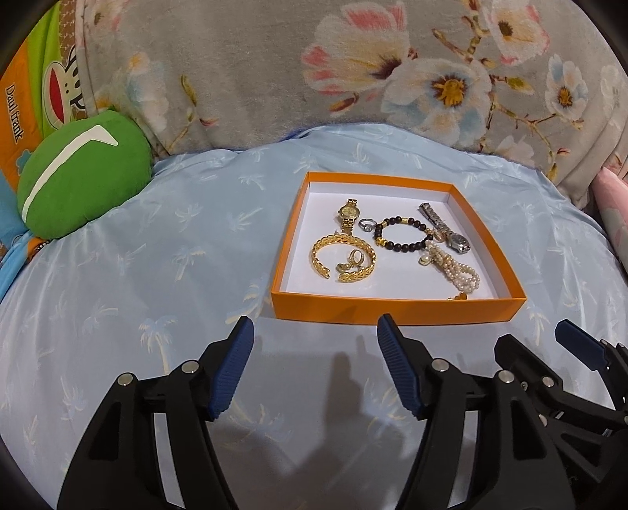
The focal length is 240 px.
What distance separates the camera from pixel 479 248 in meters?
0.22

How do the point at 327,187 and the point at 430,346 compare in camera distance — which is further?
the point at 327,187

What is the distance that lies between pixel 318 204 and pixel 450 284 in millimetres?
180

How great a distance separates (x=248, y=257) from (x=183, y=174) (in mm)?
234

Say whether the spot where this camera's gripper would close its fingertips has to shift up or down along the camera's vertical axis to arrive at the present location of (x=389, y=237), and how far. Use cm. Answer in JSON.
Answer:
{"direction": "up", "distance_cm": 5.3}

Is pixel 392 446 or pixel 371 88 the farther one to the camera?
pixel 371 88

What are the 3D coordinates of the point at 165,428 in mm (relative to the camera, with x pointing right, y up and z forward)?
(-92, -108, 99)

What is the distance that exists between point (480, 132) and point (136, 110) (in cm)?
71.5

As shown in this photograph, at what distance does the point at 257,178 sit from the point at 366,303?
0.855 ft

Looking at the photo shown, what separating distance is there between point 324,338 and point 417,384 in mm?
99

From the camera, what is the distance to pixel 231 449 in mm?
97

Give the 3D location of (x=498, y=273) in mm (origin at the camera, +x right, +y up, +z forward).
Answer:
(178, -18, 182)

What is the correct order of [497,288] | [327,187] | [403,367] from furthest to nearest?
[327,187], [497,288], [403,367]

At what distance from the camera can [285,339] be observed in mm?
159

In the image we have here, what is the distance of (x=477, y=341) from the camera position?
0.15m

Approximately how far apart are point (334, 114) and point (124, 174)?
416 millimetres

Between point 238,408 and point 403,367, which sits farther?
point 238,408

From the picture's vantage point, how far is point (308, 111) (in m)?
0.38

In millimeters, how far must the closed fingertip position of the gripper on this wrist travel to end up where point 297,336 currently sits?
39

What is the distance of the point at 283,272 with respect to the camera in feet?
0.61

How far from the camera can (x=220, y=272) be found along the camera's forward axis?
0.685 feet

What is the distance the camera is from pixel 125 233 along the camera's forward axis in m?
0.26

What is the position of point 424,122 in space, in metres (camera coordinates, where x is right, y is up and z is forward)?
(0.202, 0.243, 0.363)

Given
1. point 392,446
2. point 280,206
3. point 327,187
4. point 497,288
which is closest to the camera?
point 392,446

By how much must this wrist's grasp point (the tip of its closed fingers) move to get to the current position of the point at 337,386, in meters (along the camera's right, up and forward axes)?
(0.015, -0.046, 0.002)

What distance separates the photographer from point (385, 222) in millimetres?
259

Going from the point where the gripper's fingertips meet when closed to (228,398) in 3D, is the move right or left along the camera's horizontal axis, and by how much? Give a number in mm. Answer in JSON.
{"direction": "left", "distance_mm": 30}
